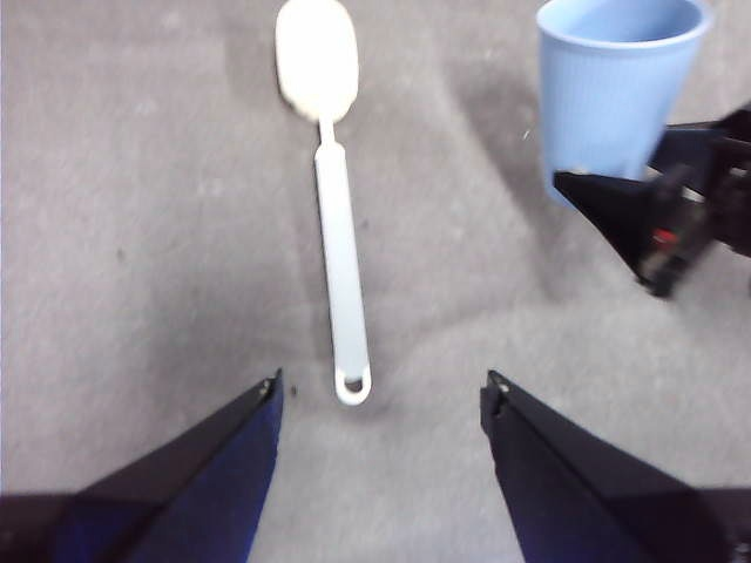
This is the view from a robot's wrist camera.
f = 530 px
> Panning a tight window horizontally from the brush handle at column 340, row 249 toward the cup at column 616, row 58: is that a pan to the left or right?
right
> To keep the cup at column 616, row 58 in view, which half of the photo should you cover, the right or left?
left
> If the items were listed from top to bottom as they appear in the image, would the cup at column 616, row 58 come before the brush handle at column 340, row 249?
yes
